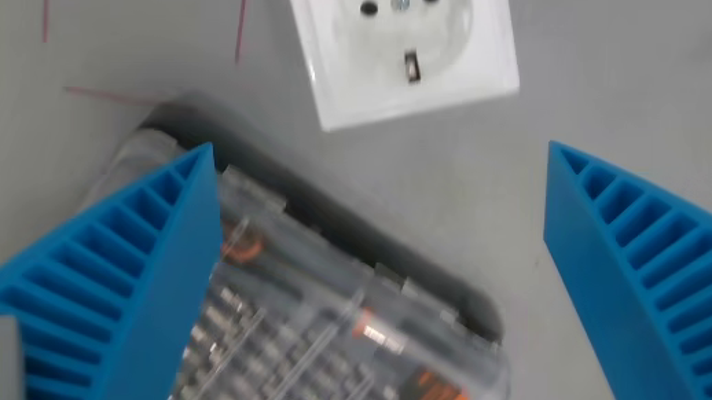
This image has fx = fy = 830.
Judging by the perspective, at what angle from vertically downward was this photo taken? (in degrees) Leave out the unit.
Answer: 26
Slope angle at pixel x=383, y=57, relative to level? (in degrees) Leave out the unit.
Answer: 58
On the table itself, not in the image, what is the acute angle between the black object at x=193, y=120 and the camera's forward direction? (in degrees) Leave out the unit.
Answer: 57
